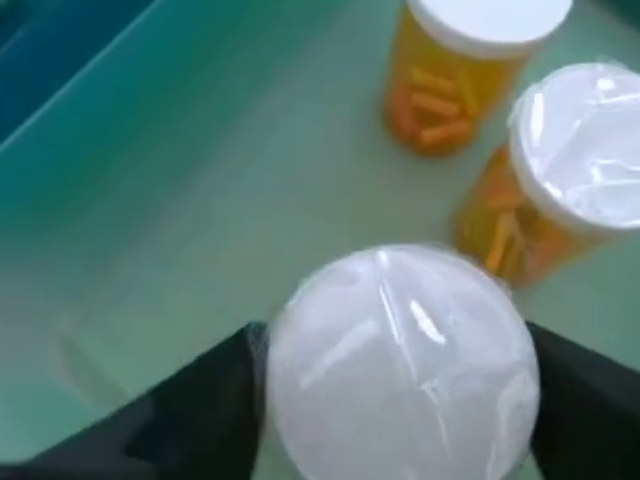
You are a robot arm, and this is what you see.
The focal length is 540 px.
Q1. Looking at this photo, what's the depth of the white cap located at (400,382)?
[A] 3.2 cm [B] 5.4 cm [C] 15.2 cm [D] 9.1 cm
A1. D

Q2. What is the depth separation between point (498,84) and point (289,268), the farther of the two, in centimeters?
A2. 2.6 cm

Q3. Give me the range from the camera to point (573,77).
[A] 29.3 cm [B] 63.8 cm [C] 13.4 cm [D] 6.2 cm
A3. C

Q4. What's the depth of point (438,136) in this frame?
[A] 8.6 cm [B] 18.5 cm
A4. B

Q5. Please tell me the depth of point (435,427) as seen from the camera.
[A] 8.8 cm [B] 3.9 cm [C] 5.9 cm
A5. A

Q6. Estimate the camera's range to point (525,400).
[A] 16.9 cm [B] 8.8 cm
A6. B

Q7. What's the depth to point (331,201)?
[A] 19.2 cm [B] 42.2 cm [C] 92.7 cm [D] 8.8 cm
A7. A

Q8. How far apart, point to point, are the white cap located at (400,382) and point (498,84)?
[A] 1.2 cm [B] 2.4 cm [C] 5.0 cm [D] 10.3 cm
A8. D

